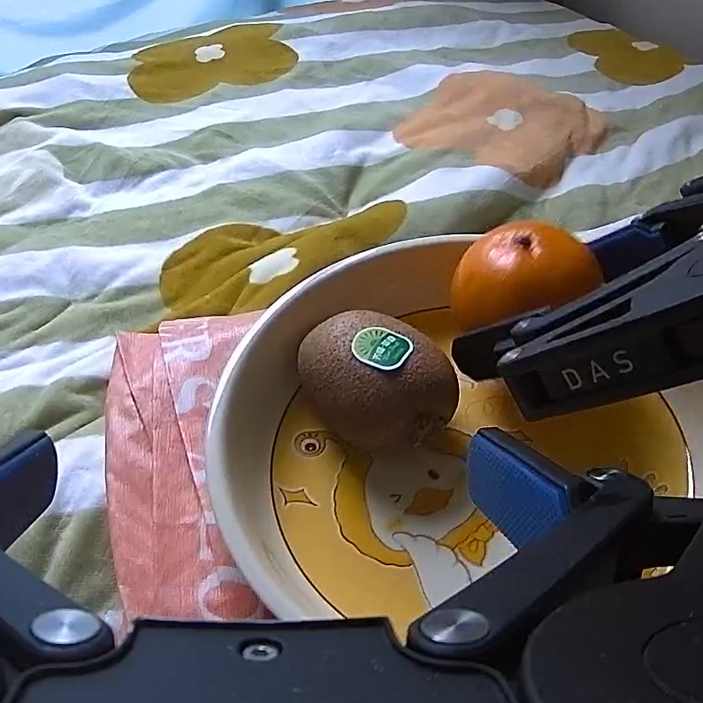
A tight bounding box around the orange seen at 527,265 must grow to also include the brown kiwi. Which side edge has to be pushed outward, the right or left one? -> left
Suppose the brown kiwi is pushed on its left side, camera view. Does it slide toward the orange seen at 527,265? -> yes
